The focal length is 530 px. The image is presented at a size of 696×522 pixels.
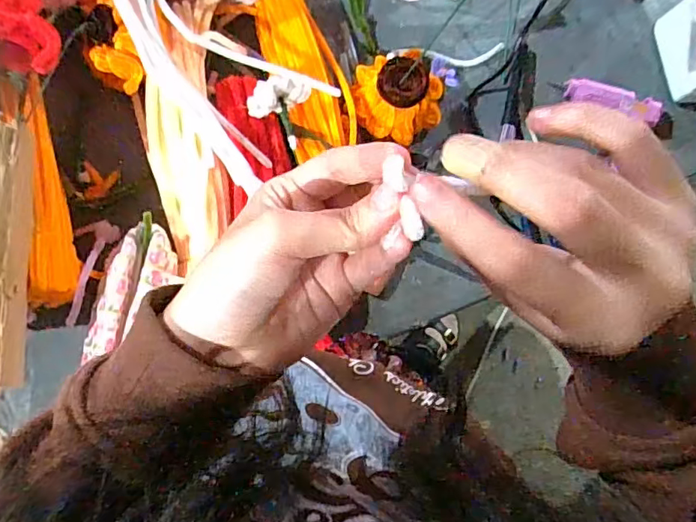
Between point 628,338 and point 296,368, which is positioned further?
point 296,368

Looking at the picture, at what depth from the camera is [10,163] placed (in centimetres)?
40.6

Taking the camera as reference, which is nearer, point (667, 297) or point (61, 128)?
point (667, 297)

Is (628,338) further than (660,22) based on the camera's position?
No

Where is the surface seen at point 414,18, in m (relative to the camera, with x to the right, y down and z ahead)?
(0.073, -0.268, 0.600)

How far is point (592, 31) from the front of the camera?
0.616 metres

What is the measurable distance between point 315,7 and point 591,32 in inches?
12.17

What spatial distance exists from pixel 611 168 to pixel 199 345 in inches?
6.52

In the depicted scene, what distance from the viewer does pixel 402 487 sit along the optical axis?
11.25 inches

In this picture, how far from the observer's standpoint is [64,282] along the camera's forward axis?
1.496 ft

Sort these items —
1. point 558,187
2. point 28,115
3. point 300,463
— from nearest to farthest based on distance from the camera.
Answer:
1. point 558,187
2. point 300,463
3. point 28,115

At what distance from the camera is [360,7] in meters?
0.577

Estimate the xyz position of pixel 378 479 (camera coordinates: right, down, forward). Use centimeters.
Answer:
(1.7, 12.2, 29.2)

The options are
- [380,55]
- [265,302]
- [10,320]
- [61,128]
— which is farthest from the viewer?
[380,55]

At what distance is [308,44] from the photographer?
527mm

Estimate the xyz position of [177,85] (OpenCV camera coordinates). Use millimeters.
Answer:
(-158, -162, 487)

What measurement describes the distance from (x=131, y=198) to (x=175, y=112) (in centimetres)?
9.6

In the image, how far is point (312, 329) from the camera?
0.236 meters

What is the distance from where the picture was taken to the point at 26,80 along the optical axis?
46.0 cm

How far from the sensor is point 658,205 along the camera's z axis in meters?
0.185

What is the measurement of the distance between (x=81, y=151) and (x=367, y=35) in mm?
323

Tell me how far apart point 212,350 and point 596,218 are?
14.8cm

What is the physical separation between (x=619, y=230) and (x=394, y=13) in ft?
1.665
